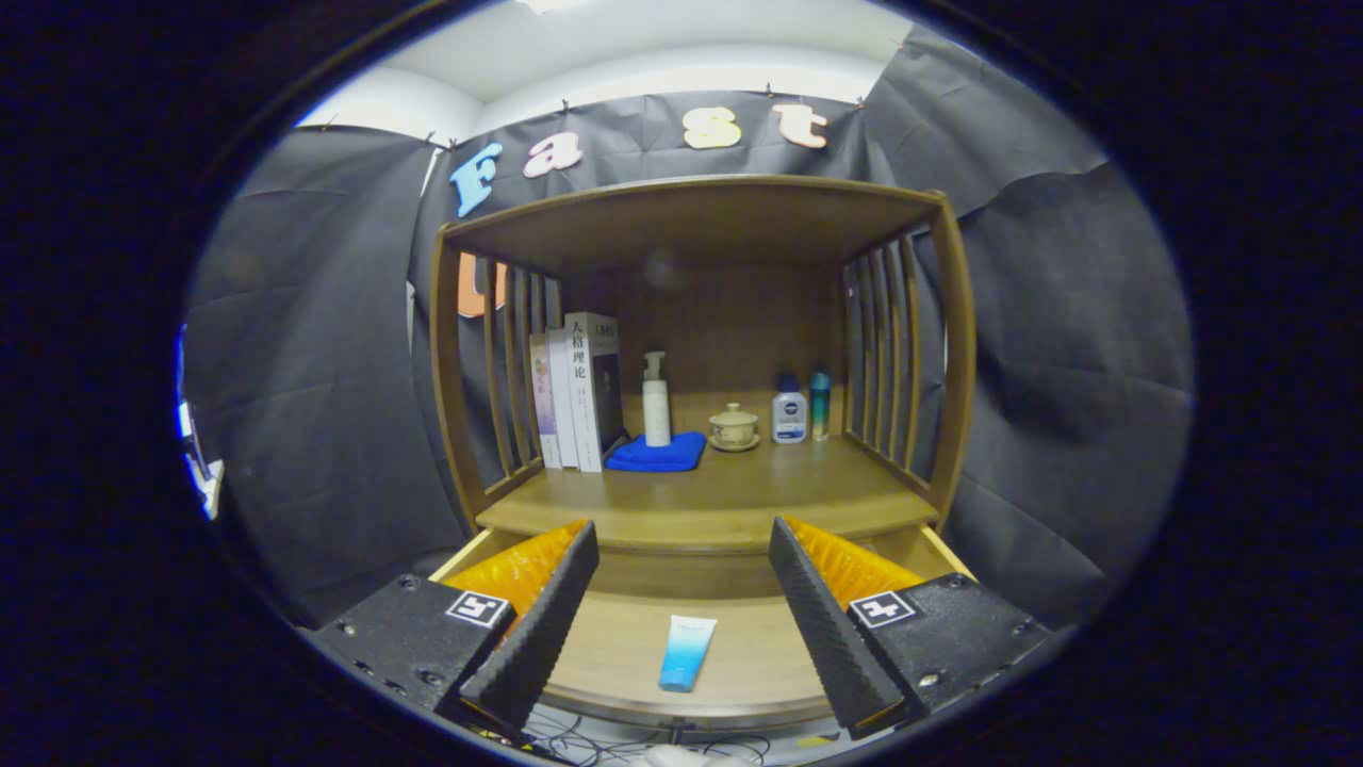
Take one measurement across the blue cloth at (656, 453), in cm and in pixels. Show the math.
Physical size ≈ 15.0 cm
Endpoints: (608, 458), (702, 450)
Size in pixels = √((702 − 608)² + (458 − 450)²) = 94 px
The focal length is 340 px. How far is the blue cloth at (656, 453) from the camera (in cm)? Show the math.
Depth = focal length × physical size / size in pixels = 340 × 15.0 / 94 = 54.3 cm
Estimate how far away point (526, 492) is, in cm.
41.3
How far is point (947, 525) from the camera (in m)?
0.71
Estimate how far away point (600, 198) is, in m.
0.28
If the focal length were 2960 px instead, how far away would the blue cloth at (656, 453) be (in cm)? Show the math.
Depth = focal length × physical size / size in pixels = 2960 × 15.0 / 94 = 472.3 cm
